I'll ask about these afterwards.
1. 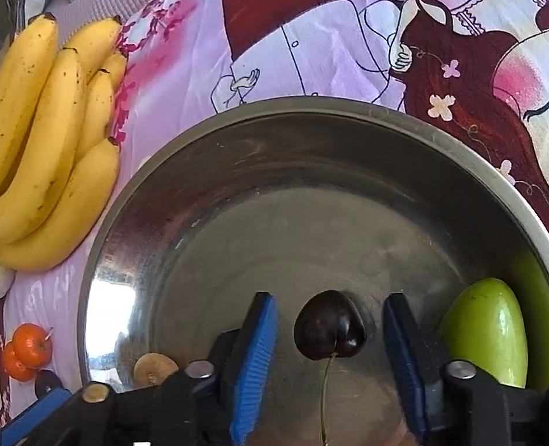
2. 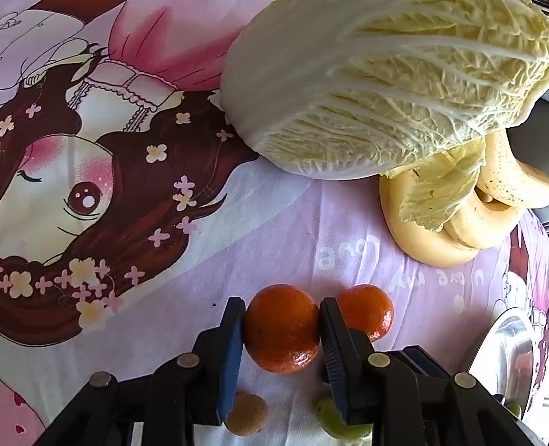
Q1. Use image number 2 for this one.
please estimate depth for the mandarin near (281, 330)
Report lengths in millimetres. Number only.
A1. 109

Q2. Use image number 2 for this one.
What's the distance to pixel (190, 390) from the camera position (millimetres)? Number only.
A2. 69

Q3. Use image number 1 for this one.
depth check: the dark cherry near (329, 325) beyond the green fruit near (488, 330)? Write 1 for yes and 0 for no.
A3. 1

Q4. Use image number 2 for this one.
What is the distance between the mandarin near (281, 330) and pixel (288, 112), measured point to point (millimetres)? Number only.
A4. 90

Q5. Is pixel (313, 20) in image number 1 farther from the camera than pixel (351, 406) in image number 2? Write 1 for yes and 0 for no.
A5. 1

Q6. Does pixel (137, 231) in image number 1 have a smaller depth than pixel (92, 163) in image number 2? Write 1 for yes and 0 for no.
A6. 0

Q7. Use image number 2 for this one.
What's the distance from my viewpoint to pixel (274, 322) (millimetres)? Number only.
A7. 111

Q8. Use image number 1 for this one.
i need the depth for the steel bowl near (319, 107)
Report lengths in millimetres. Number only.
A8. 135

